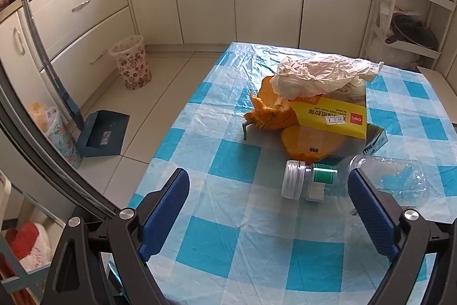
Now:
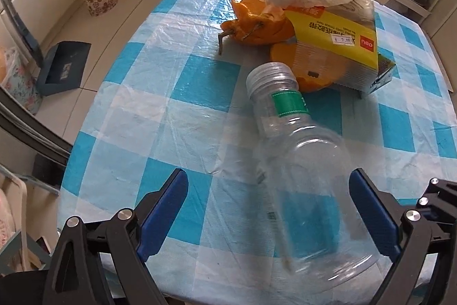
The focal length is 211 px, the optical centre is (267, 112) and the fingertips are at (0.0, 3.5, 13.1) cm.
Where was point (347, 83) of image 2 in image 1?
[341, 153]
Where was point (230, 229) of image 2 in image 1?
[252, 268]
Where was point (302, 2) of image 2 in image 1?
[306, 93]
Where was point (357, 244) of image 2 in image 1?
[358, 280]
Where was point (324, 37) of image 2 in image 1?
[319, 120]
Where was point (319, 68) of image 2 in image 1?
[318, 144]
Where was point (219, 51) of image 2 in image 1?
[244, 137]
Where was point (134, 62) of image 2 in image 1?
[177, 145]
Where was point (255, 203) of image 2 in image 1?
[272, 249]
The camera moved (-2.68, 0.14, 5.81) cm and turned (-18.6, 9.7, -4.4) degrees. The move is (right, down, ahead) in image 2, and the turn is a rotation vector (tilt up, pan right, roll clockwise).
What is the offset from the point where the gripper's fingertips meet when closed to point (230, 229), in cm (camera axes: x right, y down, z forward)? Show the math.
Same point in image 1: (252, 268)
Lens distortion: too large to triangulate
Depth by eye: about 13.6 cm
Right of the camera: about -2.7 cm
Down from the camera: about 8.6 cm
From the fingertips = (right, down, depth) - fingertips = (-2.7, 8.6, 13.6) - (0.0, 3.5, 13.1) = (-2.7, 5.1, 0.5) cm
If I closed now, would that point be between the fingertips? no
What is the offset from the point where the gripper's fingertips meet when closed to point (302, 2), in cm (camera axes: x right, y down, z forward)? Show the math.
Same point in image 1: (306, 93)
Lens distortion: too large to triangulate
Depth by eye: about 16.3 cm
Right of the camera: about 3.0 cm
Down from the camera: about -9.5 cm
From the fingertips = (right, down, depth) - fingertips = (3.0, -9.5, 16.3) - (0.0, 3.5, 13.1) = (3.0, -13.0, 3.2) cm
If I closed now, would that point be between the fingertips? no
